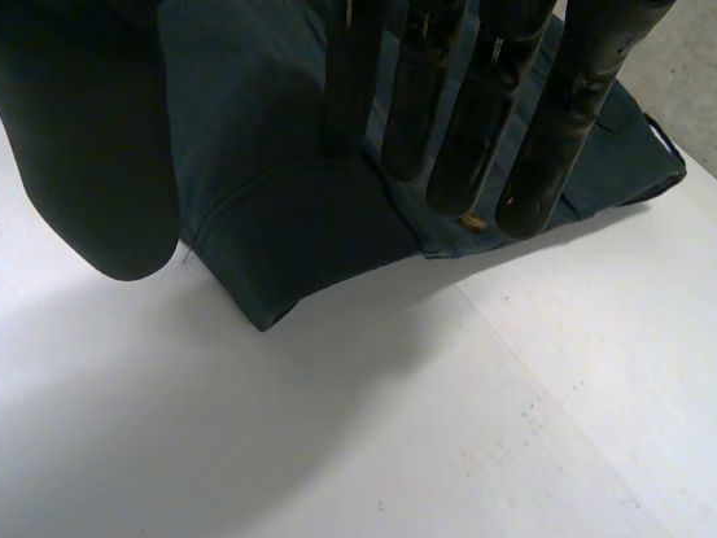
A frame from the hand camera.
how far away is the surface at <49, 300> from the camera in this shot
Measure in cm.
I'd say 14.6 cm.
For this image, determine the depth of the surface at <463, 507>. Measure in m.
0.166 m or so.
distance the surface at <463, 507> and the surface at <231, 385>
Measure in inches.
About 3.3 in apart.
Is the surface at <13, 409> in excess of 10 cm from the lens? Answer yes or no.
yes
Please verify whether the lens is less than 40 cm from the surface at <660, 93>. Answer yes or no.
no
